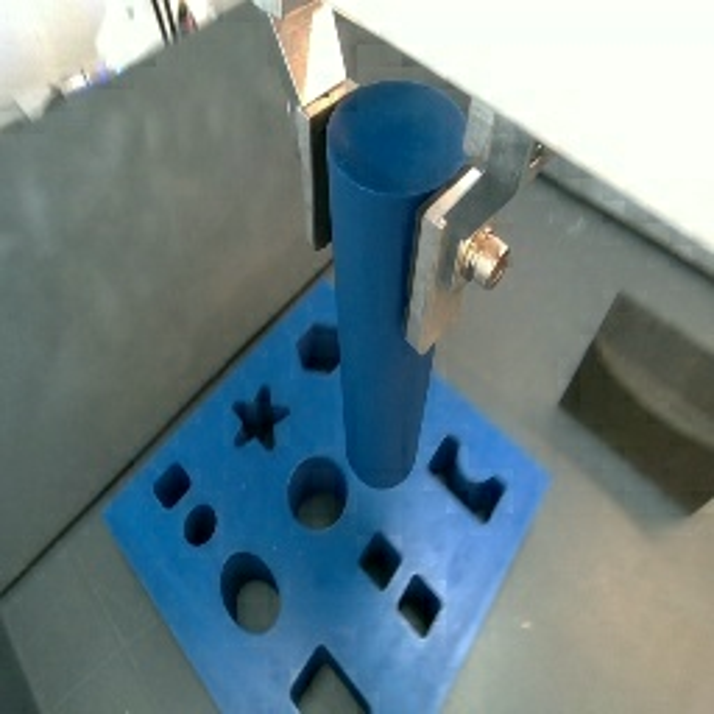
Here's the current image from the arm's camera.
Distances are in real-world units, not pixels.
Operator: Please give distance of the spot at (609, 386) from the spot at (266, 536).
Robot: 28.4 centimeters
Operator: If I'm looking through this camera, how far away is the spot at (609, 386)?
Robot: 35.3 centimeters
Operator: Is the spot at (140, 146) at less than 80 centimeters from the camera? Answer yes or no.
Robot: Yes
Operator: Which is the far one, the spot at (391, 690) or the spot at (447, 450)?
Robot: The spot at (447, 450)
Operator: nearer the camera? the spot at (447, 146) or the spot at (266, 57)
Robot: The spot at (447, 146)
